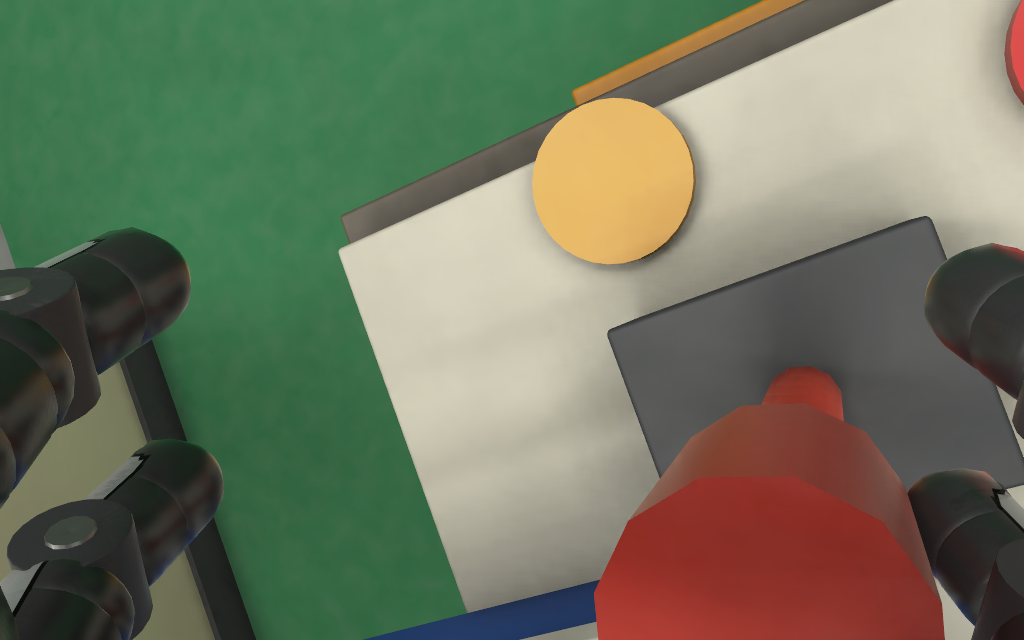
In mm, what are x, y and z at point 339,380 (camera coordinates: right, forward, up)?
(-266, 1348, -93)

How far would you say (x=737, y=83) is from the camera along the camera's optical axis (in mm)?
307

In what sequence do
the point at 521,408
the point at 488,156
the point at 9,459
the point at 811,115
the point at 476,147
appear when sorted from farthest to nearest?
the point at 476,147
the point at 488,156
the point at 521,408
the point at 811,115
the point at 9,459

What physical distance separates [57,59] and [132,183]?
259mm

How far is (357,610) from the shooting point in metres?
1.372

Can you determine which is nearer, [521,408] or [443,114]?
[521,408]

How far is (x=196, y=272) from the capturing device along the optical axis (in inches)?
55.97

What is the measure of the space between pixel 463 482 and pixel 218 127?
118.0cm

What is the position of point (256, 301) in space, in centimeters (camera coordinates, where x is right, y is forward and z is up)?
(-40.5, 138.7, 2.9)

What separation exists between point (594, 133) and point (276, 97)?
1.130 m

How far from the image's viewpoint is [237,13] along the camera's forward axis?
135.4 cm

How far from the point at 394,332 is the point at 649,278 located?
0.355 feet

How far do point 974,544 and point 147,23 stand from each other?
153.4 cm

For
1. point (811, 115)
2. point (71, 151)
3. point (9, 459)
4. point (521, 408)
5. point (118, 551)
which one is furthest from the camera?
point (71, 151)

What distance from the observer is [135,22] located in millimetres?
1420

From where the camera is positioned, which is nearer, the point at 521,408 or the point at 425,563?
the point at 521,408

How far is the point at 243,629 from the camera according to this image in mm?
1426

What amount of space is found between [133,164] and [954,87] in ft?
4.613

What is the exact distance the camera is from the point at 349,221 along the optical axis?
39.7 cm

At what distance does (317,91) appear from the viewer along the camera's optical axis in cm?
131.8

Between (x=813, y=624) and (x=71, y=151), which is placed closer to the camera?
(x=813, y=624)

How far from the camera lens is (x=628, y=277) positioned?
326mm

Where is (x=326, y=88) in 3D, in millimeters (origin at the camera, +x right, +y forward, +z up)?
(-279, 1312, 348)
